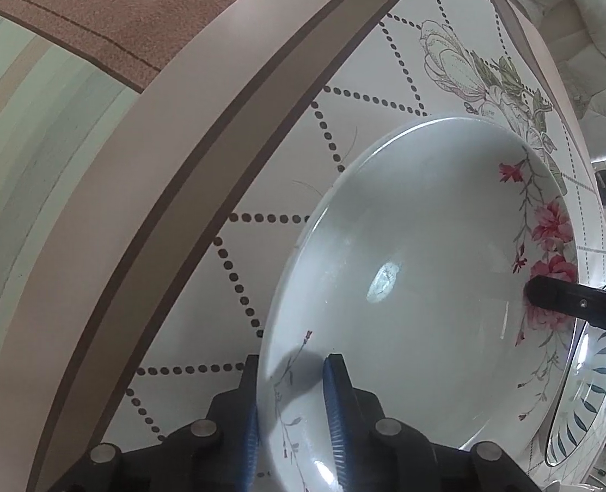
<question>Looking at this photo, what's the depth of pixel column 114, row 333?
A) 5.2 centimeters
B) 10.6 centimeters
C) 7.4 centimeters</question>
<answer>B</answer>
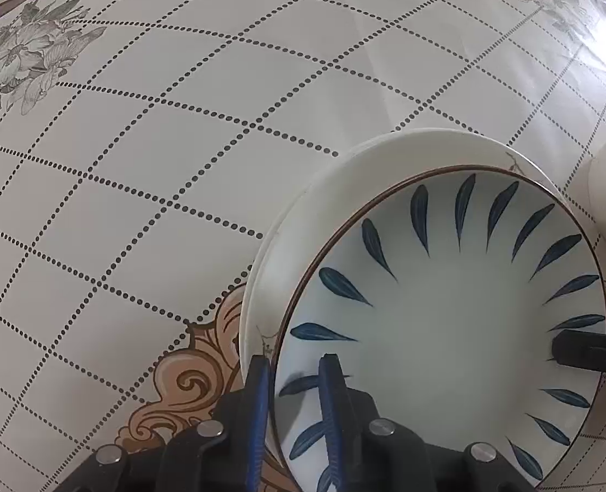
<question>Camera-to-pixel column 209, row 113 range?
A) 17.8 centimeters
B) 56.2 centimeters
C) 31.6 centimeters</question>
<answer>A</answer>
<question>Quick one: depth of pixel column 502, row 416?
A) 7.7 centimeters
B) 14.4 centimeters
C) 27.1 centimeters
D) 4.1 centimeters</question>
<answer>B</answer>
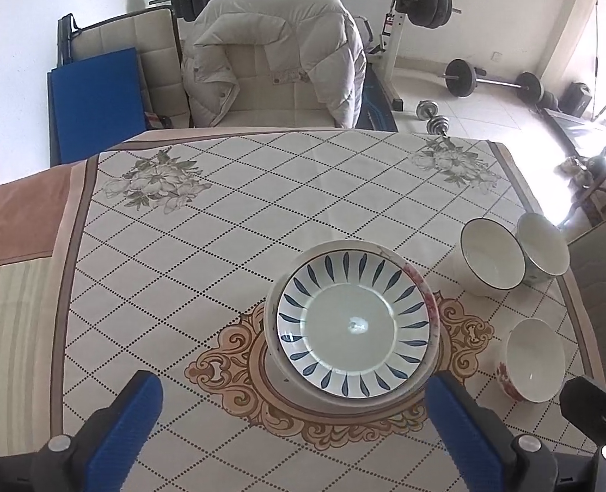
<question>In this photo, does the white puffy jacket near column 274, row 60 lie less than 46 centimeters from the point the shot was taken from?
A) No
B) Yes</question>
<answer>A</answer>
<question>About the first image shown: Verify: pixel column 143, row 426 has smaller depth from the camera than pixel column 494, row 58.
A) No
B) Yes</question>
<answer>B</answer>
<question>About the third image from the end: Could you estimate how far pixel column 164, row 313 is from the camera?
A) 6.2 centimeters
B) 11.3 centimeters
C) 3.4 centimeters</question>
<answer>B</answer>
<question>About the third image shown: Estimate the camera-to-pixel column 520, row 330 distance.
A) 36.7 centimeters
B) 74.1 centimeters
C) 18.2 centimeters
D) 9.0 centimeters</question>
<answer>A</answer>
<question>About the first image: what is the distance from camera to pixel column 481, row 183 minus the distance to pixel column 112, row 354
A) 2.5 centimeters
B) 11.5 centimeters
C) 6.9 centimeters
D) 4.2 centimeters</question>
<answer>D</answer>
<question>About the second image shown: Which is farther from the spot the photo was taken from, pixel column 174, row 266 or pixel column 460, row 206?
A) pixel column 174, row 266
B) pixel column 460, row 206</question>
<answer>A</answer>
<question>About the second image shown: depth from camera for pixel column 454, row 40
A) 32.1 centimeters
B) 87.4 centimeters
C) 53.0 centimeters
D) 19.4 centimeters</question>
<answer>D</answer>
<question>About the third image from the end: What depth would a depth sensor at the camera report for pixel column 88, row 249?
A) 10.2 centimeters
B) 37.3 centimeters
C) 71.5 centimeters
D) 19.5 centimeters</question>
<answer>A</answer>
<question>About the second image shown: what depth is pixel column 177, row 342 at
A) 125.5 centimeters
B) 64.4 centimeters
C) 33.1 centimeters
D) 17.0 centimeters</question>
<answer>D</answer>
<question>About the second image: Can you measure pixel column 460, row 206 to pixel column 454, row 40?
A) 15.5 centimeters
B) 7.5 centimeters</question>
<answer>A</answer>
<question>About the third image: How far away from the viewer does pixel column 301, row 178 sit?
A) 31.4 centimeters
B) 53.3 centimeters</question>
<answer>B</answer>
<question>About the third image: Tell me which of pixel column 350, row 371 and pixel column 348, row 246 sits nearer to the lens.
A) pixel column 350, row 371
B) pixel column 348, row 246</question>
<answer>A</answer>
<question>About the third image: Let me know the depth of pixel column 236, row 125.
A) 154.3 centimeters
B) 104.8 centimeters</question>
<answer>B</answer>
